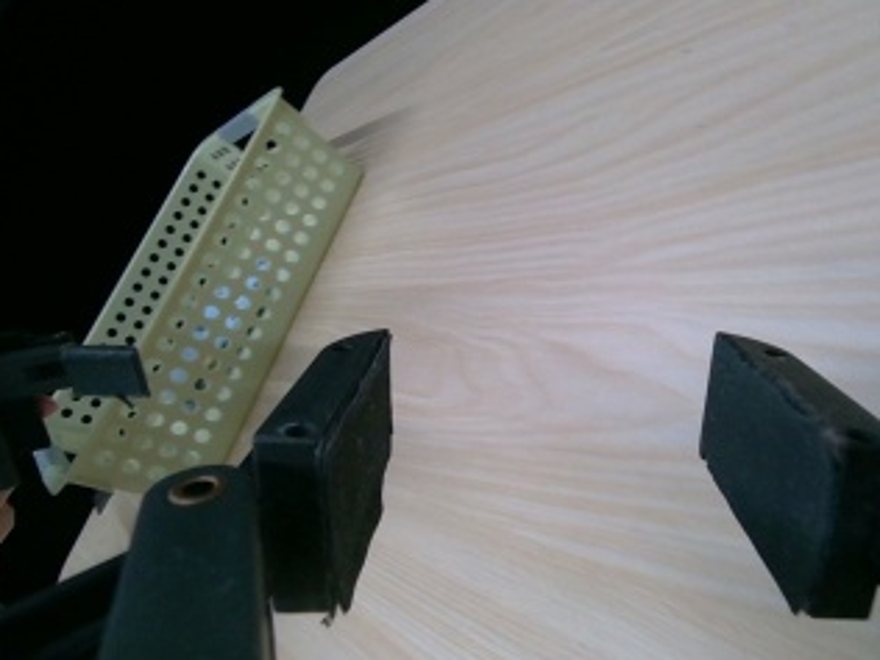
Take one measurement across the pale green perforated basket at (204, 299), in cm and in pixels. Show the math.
Actual size ≈ 27.1 cm
Edge pixels: (108, 489), (303, 119)
Size in pixels = sqrt((303 - 108)^2 + (489 - 119)^2) = 418 px
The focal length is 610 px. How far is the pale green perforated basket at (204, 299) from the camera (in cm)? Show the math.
Distance = focal length * actual size / size in pixels = 610 * 27.1 / 418 = 39.5 cm
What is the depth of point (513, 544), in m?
0.21
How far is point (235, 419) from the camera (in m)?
0.41
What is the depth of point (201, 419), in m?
0.39
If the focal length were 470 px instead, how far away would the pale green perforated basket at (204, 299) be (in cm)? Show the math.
Distance = focal length * actual size / size in pixels = 470 * 27.1 / 418 = 30.5 cm
